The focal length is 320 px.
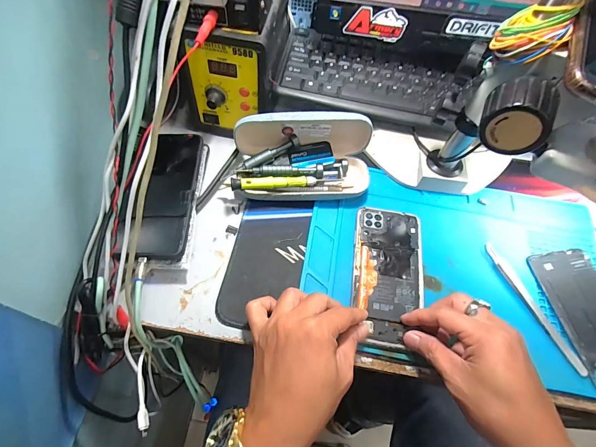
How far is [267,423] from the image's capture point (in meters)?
0.227

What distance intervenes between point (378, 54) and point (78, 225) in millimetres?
431

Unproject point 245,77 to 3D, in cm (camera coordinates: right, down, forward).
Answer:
(-6.0, -16.5, 36.9)

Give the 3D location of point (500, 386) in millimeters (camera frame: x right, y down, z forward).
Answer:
(147, 119, 239)

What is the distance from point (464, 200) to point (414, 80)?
171mm

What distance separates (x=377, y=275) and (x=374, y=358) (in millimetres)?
84

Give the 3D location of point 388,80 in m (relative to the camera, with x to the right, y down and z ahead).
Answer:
(0.117, -0.187, 0.436)

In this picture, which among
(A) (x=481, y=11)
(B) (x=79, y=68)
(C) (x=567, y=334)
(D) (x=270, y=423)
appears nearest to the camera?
(D) (x=270, y=423)

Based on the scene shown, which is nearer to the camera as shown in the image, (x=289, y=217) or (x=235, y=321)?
(x=235, y=321)

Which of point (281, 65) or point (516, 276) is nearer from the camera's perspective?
point (516, 276)

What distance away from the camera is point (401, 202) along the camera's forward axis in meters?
0.410

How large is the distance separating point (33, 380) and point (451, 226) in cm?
46.4

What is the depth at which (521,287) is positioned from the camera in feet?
1.183

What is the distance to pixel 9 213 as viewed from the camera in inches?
9.53

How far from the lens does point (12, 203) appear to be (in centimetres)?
24.4

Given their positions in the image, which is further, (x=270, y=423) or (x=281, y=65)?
(x=281, y=65)

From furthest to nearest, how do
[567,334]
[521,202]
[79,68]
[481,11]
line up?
1. [521,202]
2. [481,11]
3. [567,334]
4. [79,68]

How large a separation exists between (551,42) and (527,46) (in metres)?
0.014

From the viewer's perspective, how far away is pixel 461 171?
40.8 centimetres

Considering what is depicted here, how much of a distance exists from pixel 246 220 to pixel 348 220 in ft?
0.400

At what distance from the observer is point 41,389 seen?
0.294 meters

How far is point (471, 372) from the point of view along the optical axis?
254 millimetres

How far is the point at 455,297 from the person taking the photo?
0.308 metres
